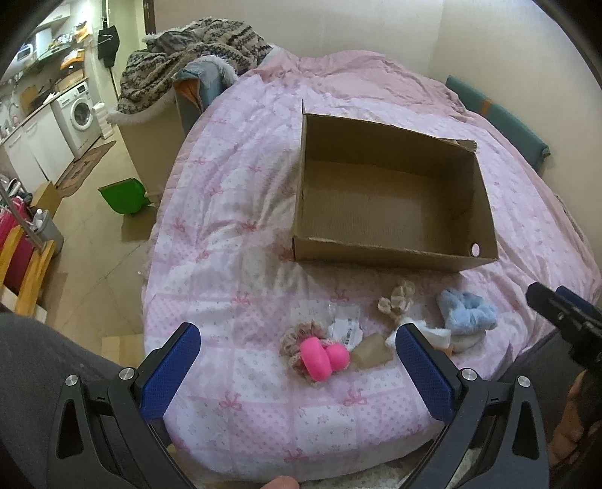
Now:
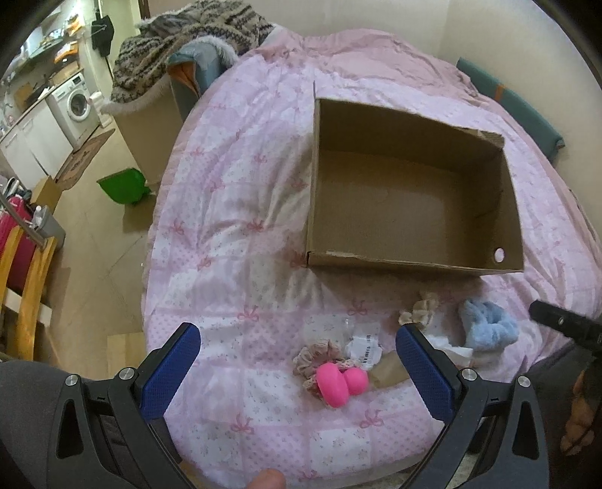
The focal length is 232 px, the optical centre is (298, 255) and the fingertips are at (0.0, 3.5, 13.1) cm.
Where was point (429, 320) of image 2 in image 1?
[406, 305]
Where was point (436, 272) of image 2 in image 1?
[414, 267]
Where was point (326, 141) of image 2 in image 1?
[311, 151]
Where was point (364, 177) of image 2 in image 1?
[346, 183]
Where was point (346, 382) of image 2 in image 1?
[328, 358]
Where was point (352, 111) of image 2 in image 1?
[336, 124]
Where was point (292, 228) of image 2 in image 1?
[282, 227]
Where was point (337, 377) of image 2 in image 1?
[319, 352]
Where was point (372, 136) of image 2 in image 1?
[353, 146]
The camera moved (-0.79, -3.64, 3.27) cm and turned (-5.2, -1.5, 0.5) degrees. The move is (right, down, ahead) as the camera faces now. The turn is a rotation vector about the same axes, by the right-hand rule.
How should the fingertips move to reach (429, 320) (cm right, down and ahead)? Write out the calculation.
Match in image 1: (406, 305)
Lens distortion: too large to triangulate
Depth by eye ≈ 22.3 cm
Right of the camera ≈ 14.7 cm
Down from the camera ≈ 7.2 cm
From the fingertips = (right, down, depth) − fingertips = (14.7, 7.2, 22.3) − (0.0, 3.5, 13.1) = (14.7, 3.7, 9.2) cm
Between the fingers? no
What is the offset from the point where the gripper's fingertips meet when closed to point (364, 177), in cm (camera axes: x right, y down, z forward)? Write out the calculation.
Match in image 1: (346, 183)
Lens distortion: too large to triangulate
Depth by eye ≈ 31.3 cm
Right of the camera ≈ 9.5 cm
Down from the camera ≈ -11.4 cm
From the fingertips = (right, down, depth) − fingertips = (9.5, -11.4, 31.3) − (0.0, 3.5, 13.1) = (9.5, -14.9, 18.2) cm
Between the fingers? no
